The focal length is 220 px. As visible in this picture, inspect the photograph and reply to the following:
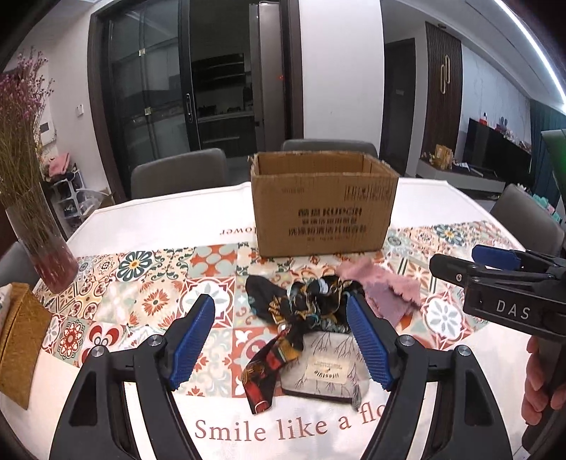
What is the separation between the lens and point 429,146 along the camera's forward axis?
2.101 meters

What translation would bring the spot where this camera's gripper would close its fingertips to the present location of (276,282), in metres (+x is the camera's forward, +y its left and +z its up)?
(0.213, 0.007, -0.031)

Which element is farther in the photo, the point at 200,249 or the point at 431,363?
the point at 200,249

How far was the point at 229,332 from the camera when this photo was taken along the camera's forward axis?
27.3 centimetres

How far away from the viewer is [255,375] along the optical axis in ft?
0.670

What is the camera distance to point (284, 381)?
0.677ft

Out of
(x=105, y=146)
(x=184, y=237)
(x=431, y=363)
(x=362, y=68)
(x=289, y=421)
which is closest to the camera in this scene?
(x=431, y=363)

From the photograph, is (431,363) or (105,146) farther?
(105,146)

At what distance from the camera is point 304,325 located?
0.718 feet

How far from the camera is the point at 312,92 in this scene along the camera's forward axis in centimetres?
115.4

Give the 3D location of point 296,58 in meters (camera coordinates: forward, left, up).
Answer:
(1.000, -0.100, 1.139)

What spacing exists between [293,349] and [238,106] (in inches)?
142.81

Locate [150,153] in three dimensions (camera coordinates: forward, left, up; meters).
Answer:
(1.372, 1.007, 0.682)

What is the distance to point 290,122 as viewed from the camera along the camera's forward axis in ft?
4.393

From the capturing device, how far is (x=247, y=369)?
0.220 metres

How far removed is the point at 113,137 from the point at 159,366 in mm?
1927

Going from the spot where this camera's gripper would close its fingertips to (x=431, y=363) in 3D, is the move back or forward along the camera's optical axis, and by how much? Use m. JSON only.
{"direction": "back", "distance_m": 0.069}

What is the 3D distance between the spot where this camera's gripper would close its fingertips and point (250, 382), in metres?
0.147

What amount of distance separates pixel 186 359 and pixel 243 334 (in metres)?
0.210

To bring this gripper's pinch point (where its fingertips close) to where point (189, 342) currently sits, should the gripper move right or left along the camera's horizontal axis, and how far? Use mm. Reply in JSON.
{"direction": "left", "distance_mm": 39}

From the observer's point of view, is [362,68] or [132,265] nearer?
[132,265]

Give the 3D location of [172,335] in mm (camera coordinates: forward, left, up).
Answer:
(79, 46, -40)

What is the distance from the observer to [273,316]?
0.923ft

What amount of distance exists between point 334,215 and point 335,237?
43 mm

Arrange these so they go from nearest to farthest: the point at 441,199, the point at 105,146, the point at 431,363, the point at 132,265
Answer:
1. the point at 431,363
2. the point at 132,265
3. the point at 441,199
4. the point at 105,146

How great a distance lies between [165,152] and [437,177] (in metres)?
2.751

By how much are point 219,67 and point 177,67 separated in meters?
2.099
